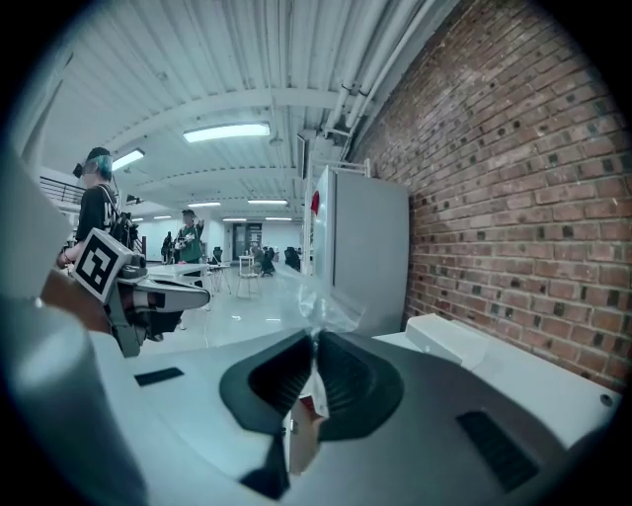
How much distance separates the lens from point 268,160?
273.0cm

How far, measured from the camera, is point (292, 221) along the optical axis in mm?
4097

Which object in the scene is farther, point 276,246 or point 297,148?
point 276,246

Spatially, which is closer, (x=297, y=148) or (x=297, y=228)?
(x=297, y=148)

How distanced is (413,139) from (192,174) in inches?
175.91

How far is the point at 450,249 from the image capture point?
2.006 ft

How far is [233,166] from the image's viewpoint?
111.09 inches

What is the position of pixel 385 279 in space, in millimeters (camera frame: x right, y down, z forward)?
(400, 143, 832)

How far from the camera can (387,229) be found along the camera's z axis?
819 millimetres

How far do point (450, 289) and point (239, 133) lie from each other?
8.297ft

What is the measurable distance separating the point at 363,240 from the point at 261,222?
12.168 ft

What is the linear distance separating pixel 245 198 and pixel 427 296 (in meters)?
4.500

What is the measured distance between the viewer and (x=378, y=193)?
80.0cm

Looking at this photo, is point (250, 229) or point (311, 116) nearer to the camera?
point (311, 116)

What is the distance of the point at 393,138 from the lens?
1.007 meters

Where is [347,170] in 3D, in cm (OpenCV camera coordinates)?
(29.3, -85.5, 137.2)

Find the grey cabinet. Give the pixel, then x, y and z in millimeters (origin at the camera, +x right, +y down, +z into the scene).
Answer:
(360, 246), at (234, -46, 792)

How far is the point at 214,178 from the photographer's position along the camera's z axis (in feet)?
9.503
